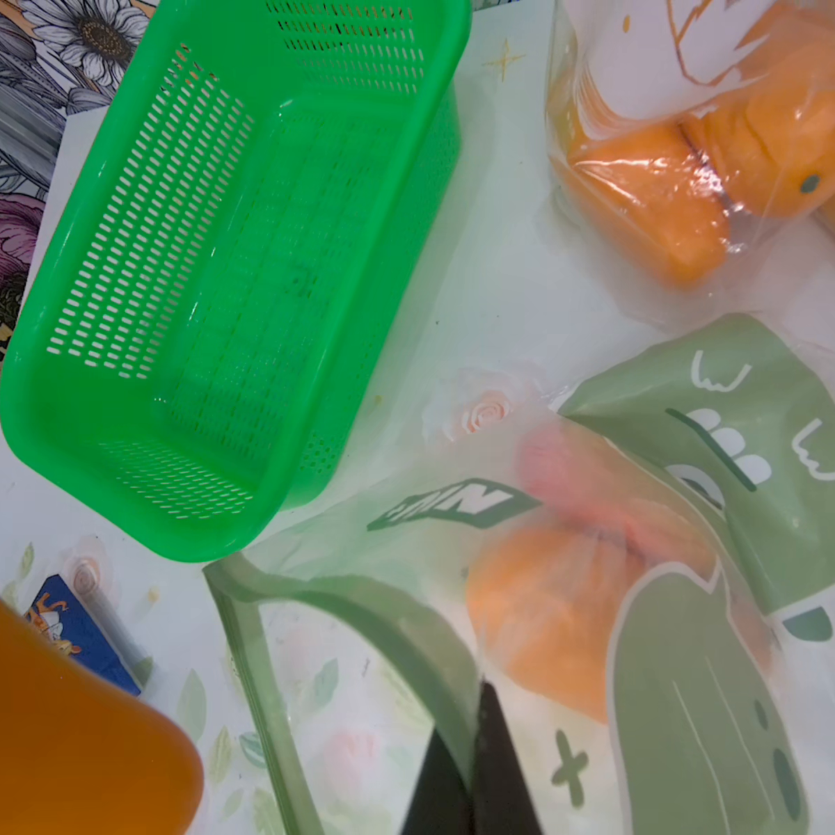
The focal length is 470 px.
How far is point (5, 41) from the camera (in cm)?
43.3
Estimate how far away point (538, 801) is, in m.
0.105
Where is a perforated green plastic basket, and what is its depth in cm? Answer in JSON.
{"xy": [236, 248], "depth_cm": 39.8}
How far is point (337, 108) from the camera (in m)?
0.389
